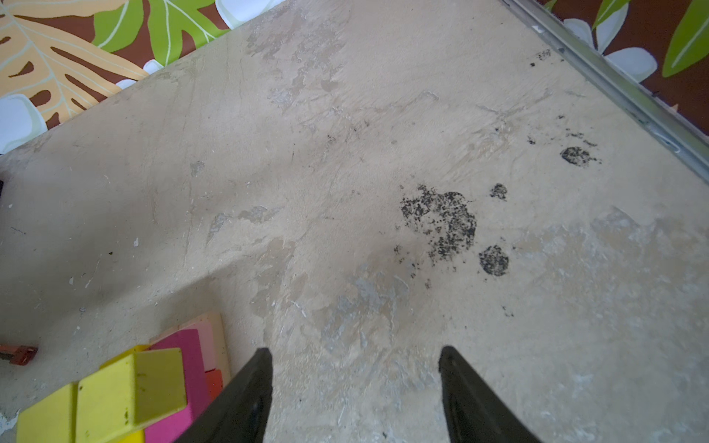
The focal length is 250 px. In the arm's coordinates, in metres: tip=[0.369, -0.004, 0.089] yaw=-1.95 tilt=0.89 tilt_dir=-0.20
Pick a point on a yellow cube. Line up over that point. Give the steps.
Yellow cube: at (131, 394)
Going straight down, the gripper lands at: (377, 350)
Error right in the image ≈ -0.103 m
Error up in the image ≈ -0.013 m
Image right, in the arm's axes = (cos(yaw), sin(yaw)) = (cos(-1.95), sin(-1.95)) = (-0.370, -0.929)
Image up, in the arm's axes = (-sin(yaw), cos(yaw)) = (0.929, -0.370)
Move = error right × image right + error up × image up = -0.103 × (-0.370, -0.929) + (-0.013) × (0.929, -0.370) = (0.026, 0.100) m
New position = tip + move = (0.369, -0.004) + (0.026, 0.100) = (0.395, 0.096) m
Distance to move = √(0.026² + 0.100²) = 0.103 m
Lined up already (within 0.02 m)? 0.103 ≥ 0.02, so no
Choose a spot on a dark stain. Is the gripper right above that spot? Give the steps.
Dark stain: at (493, 259)
Going straight down, the gripper lands at: (377, 350)
Error right in the image ≈ 0.081 m
Error up in the image ≈ 0.052 m
Image right, in the arm's axes = (cos(yaw), sin(yaw)) = (cos(-1.95), sin(-1.95)) = (-0.370, -0.929)
Image up, in the arm's axes = (-sin(yaw), cos(yaw)) = (0.929, -0.370)
Move = error right × image right + error up × image up = 0.081 × (-0.370, -0.929) + 0.052 × (0.929, -0.370) = (0.018, -0.094) m
New position = tip + move = (0.369, -0.004) + (0.018, -0.094) = (0.387, -0.098) m
Distance to move = √(0.018² + (-0.094)²) = 0.096 m
Lined up (within 0.02 m)? 0.096 ≥ 0.02, so no
